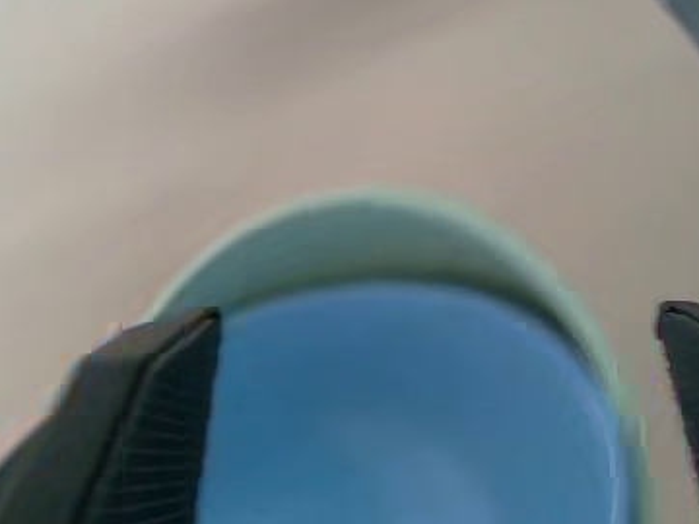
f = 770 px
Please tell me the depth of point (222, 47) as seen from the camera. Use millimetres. 344 millimetres.
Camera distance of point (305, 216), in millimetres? 158 millimetres.
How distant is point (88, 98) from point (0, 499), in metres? 0.328 metres.
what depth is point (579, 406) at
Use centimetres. 12.7 centimetres.
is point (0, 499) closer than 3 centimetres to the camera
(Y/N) N.
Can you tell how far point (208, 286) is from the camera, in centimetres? 16.1 centimetres.
